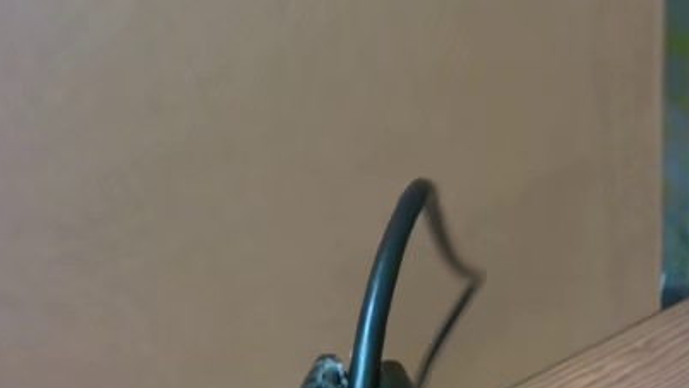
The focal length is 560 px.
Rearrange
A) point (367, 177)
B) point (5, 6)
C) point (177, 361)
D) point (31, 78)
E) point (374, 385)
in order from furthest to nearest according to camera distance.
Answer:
point (177, 361) → point (367, 177) → point (31, 78) → point (5, 6) → point (374, 385)

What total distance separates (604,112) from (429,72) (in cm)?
15.9

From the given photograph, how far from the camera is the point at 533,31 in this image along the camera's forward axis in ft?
1.24

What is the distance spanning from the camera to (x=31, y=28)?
30.6 centimetres

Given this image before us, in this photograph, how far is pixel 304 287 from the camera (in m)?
0.44

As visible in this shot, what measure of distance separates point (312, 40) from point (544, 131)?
19.8 centimetres

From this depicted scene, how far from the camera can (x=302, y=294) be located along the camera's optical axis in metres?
0.45

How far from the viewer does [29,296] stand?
0.39 m

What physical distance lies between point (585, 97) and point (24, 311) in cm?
43.5

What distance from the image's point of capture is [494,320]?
51.9cm

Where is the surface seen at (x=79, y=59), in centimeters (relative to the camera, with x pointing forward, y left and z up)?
(32.0, 14.9, 7.6)

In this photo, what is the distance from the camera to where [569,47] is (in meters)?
0.39

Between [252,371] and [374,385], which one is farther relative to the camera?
[252,371]

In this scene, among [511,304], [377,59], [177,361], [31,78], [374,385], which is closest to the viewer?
[374,385]

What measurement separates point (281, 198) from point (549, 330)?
0.32 m

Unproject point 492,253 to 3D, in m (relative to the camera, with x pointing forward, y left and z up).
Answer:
(0.477, -0.129, -0.051)

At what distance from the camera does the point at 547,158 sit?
440 millimetres

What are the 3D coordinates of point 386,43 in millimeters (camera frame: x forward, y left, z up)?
(358, -28, 97)

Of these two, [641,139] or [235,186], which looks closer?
[235,186]

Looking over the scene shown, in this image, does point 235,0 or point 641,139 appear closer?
point 235,0

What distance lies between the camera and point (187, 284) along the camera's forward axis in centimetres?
41.6

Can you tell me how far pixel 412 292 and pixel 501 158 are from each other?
13.7cm

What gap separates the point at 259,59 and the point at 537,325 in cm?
37.5
